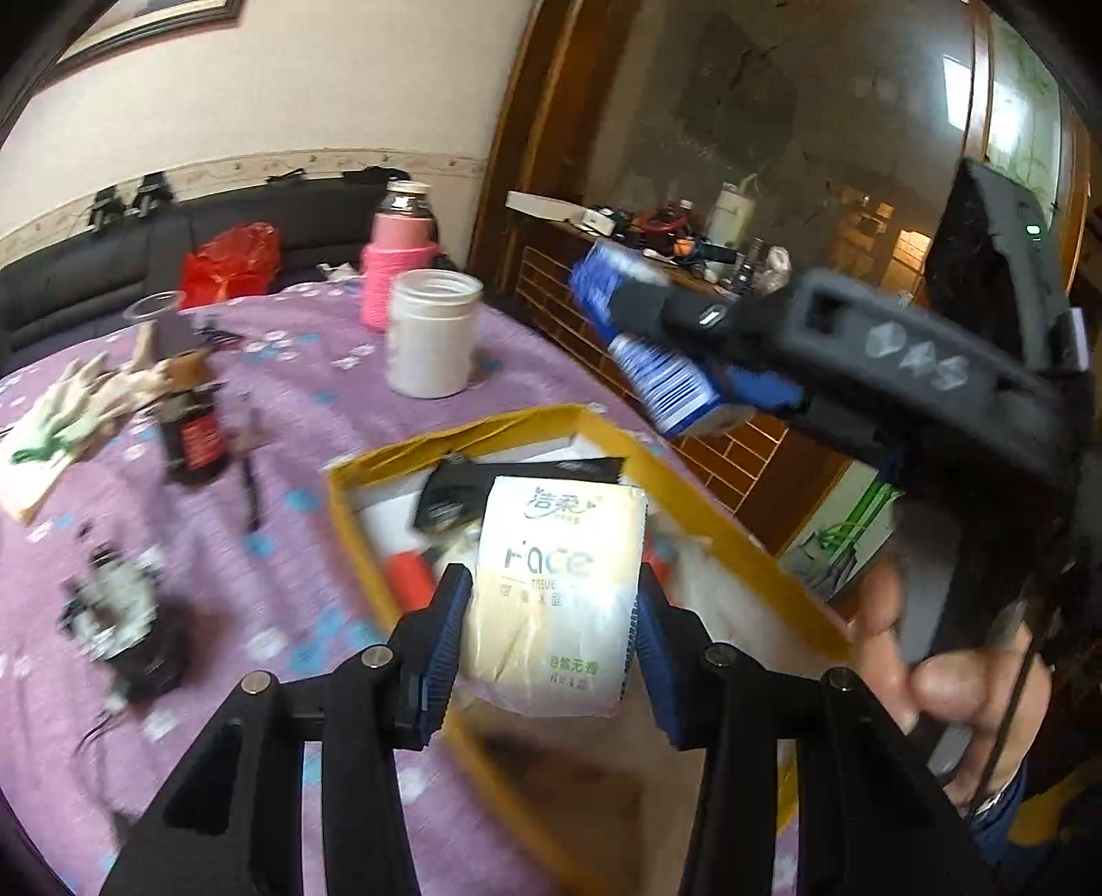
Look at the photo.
How long would a straight line from the yellow-rimmed box at (724,523) to the cream-white tissue pack at (558,586) be? Give it in cm. Format: JSON

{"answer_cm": 23.5}

will need to grip the cream-white tissue pack, how wide is it
Give it in cm. Format: JSON

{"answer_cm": 4.3}

Which sits closer to the camera, the cream-white tissue pack or the purple tablecloth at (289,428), in this frame? Format: JSON

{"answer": "cream-white tissue pack"}

